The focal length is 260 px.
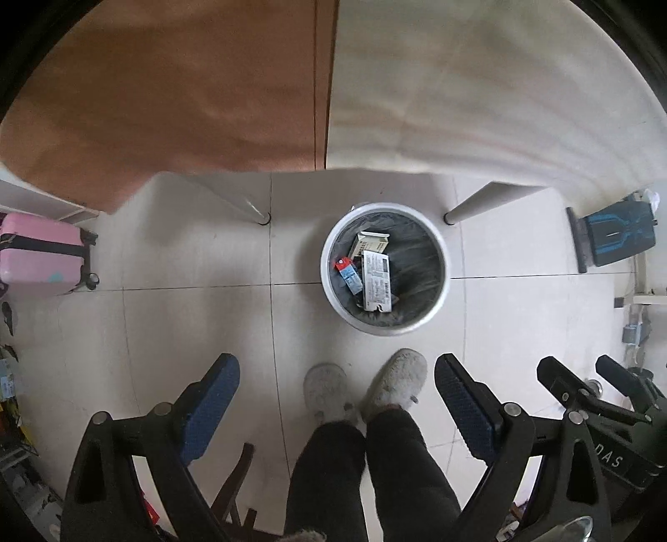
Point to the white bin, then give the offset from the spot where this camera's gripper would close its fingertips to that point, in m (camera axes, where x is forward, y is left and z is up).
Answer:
[441, 287], offset (0.347, -0.209, 0.025)

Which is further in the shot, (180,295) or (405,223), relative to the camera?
(180,295)

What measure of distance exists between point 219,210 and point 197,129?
2.052 ft

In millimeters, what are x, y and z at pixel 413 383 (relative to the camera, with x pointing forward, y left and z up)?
(684, -224, -296)

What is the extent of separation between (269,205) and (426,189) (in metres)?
0.499

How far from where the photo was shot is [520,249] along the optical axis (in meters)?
0.754

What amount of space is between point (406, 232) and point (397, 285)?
16.5 cm

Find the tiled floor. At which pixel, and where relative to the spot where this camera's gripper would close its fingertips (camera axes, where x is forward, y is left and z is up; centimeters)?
(166, 333), offset (57.4, 57.3, -13.3)

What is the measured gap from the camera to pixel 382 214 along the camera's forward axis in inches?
19.72

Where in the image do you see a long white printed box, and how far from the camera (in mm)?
(377,286), 601 mm

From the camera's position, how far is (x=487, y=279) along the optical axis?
2.451 feet

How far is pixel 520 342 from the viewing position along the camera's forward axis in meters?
0.749

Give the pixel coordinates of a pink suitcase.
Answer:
[40, 258]

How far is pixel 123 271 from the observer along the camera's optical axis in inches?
27.49

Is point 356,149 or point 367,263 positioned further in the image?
point 367,263

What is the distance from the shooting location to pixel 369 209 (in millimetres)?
480

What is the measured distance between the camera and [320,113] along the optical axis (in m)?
0.172

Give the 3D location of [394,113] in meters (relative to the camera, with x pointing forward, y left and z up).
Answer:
(0.171, -0.047, 0.139)

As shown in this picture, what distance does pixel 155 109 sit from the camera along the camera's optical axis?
11.9cm

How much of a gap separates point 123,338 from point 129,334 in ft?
0.141

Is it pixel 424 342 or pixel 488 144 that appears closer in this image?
pixel 488 144

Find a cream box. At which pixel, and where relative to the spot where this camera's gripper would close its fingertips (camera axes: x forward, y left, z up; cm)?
(371,244), offset (47.6, -8.4, 12.7)

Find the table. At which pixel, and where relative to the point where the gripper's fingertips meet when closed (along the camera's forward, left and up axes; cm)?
(458, 104), offset (1.6, -9.6, 17.6)
